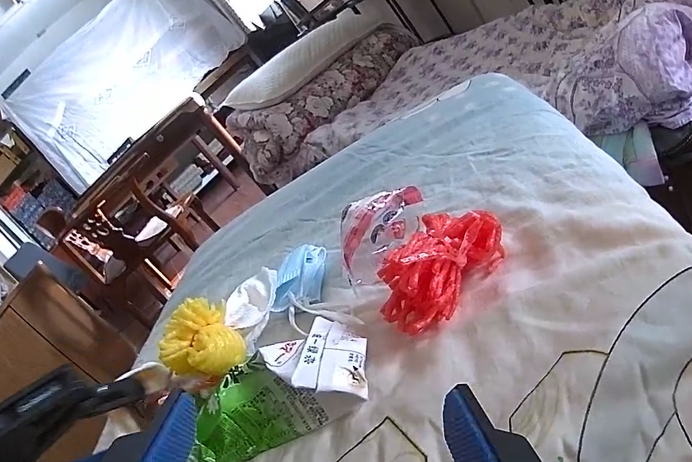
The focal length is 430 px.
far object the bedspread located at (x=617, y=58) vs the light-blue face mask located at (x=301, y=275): the bedspread
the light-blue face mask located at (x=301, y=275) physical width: 0.032 meters
